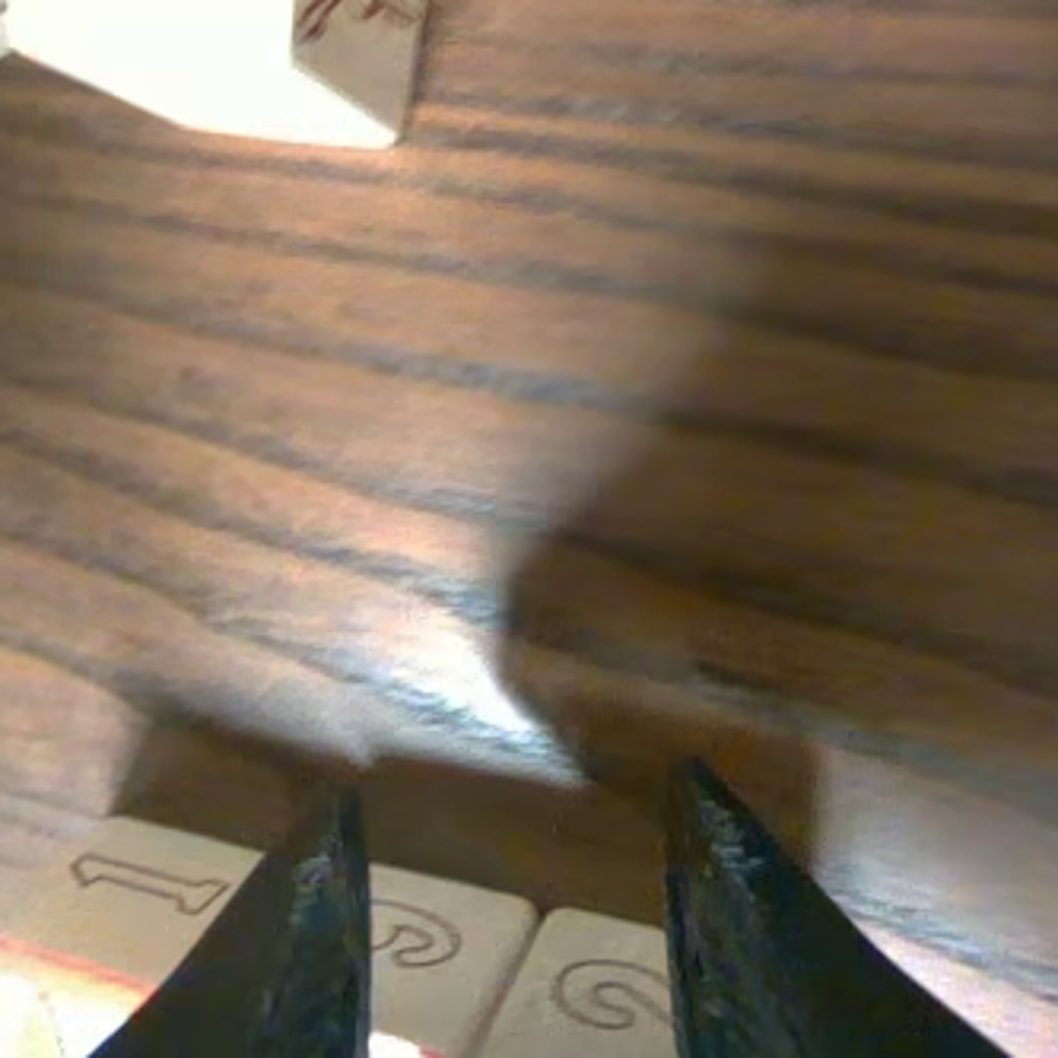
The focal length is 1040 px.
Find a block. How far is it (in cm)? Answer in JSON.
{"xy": [236, 17], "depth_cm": 9.0}
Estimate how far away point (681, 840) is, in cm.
8.6
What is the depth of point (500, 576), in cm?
11.9
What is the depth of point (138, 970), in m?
0.103
